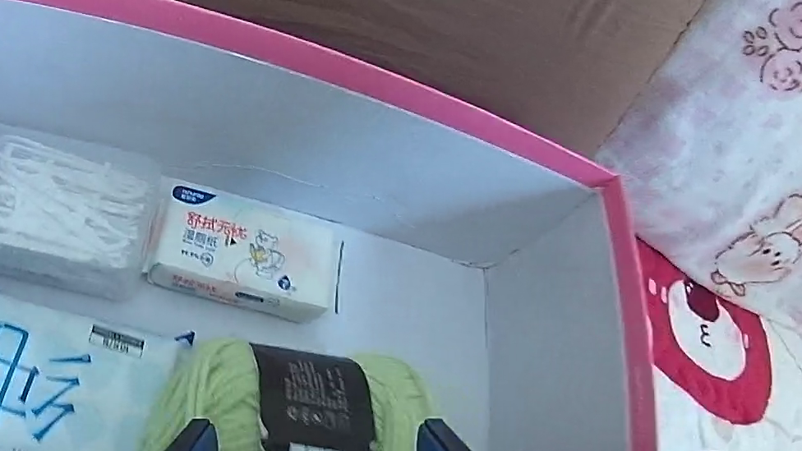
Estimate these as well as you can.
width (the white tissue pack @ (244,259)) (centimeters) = 4.9
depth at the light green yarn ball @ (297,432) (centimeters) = 18.8
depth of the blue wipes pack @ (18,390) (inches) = 8.3
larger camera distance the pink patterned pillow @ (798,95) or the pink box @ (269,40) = pink patterned pillow
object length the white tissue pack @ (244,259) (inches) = 3.3
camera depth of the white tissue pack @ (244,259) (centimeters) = 26.5
